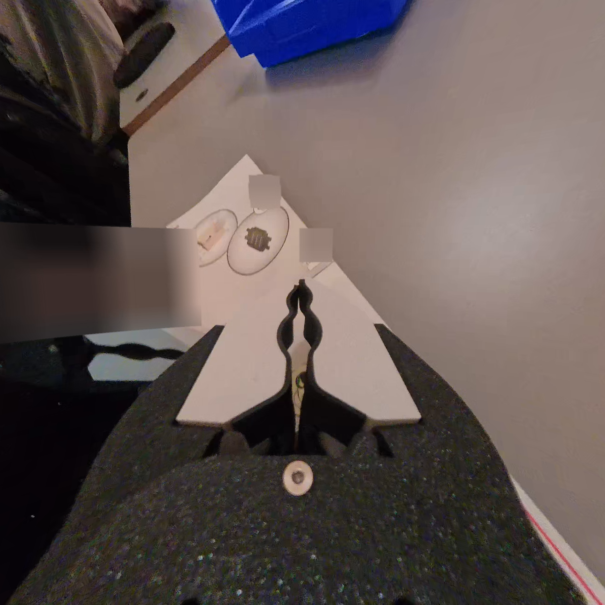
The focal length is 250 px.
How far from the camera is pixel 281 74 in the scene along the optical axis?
1.066 ft

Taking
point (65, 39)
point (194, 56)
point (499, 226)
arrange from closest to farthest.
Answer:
point (499, 226), point (194, 56), point (65, 39)

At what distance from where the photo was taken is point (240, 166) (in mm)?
281

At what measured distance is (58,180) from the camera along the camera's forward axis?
0.73 meters

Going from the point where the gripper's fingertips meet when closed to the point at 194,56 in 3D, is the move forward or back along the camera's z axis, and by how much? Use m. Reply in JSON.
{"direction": "forward", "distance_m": 0.313}

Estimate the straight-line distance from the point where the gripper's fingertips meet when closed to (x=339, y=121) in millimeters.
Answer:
195

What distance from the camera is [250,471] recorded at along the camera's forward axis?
51 millimetres

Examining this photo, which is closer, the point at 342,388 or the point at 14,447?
the point at 342,388

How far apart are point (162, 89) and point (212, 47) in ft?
0.38

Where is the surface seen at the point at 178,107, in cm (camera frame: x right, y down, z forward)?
(-21.4, -33.5, 43.6)

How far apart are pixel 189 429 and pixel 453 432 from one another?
0.210 ft

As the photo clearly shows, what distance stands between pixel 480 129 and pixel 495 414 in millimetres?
185

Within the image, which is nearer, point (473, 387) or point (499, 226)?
point (473, 387)

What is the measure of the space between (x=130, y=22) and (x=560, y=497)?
136.3 cm

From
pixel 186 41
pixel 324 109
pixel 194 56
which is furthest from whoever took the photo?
pixel 186 41

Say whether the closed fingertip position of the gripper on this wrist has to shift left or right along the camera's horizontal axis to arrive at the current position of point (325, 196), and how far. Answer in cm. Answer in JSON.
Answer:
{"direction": "right", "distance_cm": 2.0}

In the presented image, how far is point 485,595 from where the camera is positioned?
0.121 ft

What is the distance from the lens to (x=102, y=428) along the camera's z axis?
24.8 centimetres

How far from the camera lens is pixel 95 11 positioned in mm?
649

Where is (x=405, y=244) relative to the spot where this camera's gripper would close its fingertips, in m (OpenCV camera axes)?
(0.070, -0.029, 0.025)

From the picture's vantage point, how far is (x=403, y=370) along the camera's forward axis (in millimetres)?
77

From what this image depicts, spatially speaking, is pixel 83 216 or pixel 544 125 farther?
pixel 83 216

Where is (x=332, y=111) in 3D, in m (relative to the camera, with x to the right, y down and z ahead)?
(0.030, -0.190, 0.252)

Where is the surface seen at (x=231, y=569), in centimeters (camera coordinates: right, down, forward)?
(-1.1, 4.1, 3.9)

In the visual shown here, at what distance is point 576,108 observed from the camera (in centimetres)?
15.4

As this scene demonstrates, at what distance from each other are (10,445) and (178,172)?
329mm

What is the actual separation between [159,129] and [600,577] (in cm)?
62.9
